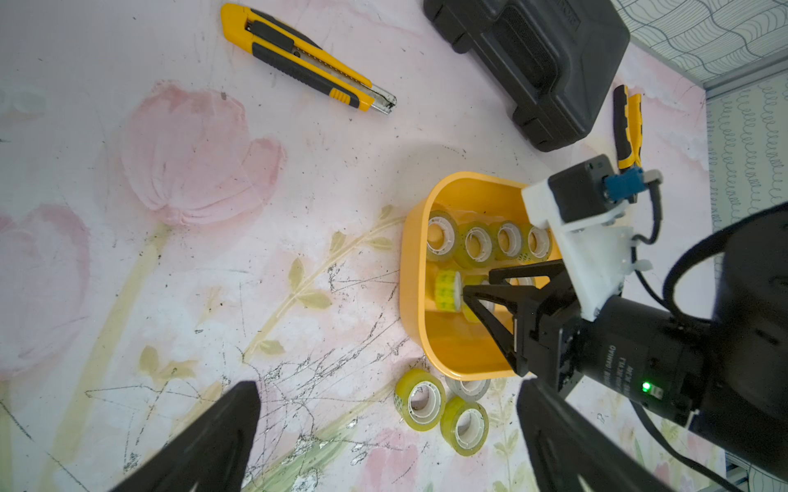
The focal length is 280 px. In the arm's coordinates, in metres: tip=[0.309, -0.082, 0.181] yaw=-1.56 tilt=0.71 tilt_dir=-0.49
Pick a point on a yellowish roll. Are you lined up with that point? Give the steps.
Yellowish roll: at (532, 247)
Spot straight below the gripper: (320, 327)
Gap right in the image ≈ 0.233 m
Gap up in the image ≈ 0.072 m
Image right, in the arm's axes = (cos(yaw), sin(yaw)) = (cos(-1.56), sin(-1.56)) = (0.011, -1.000)
Image up, in the arm's axes = (-sin(yaw), cos(yaw)) = (1.000, 0.011)
Move = gap right × image right + gap up × image up = 0.233 × (0.011, -1.000) + 0.072 × (1.000, 0.011) = (0.075, -0.232) m
Goal = tip + move = (0.309, -0.082) + (0.075, -0.232) = (0.384, -0.314) m
Distance to move = √(0.075² + (-0.232)²) = 0.244 m
Lined up (within 0.02 m)? 0.244 ≥ 0.02, so no
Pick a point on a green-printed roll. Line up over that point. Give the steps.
Green-printed roll: at (474, 250)
Spot straight below the gripper: (320, 327)
Gap right in the image ≈ 0.158 m
Gap up in the image ≈ 0.067 m
Image right, in the arm's axes = (cos(yaw), sin(yaw)) = (cos(-1.56), sin(-1.56)) = (0.011, -1.000)
Image up, in the arm's axes = (-sin(yaw), cos(yaw)) = (1.000, 0.011)
Move = gap right × image right + gap up × image up = 0.158 × (0.011, -1.000) + 0.067 × (1.000, 0.011) = (0.069, -0.157) m
Goal = tip + move = (0.309, -0.082) + (0.069, -0.157) = (0.378, -0.239) m
Distance to move = √(0.069² + (-0.157)²) = 0.171 m
Lined up already (within 0.02 m)? 0.171 ≥ 0.02, so no
